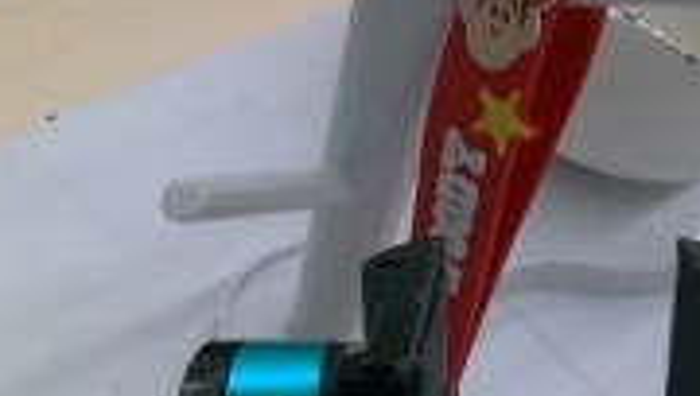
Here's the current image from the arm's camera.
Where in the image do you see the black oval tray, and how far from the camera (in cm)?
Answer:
not found
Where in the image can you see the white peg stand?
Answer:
(433, 40)
